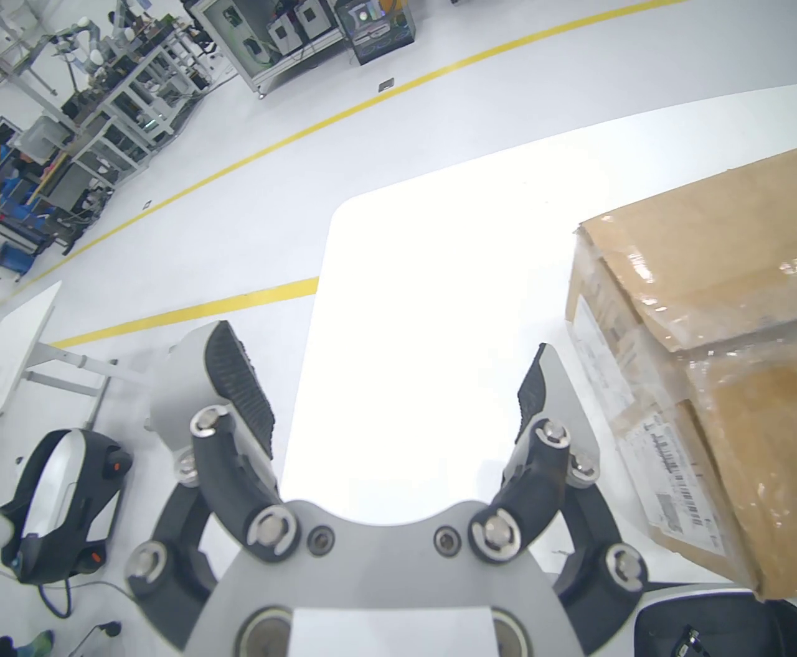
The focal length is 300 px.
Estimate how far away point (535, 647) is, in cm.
4.7
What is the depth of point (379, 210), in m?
0.565
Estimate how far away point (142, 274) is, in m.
2.247
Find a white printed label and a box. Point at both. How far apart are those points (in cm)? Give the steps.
White printed label: pixel (615, 396), depth ≈ 24.8 cm
Box: pixel (682, 302), depth ≈ 17.2 cm
Gap across the image ≈ 7.5 cm
Depth gap = 24.8 − 17.2 = 7.6 cm
Straight-line distance = √(gap across the image² + depth gap²) = √(7.5² + 7.6²) = 10.7 cm
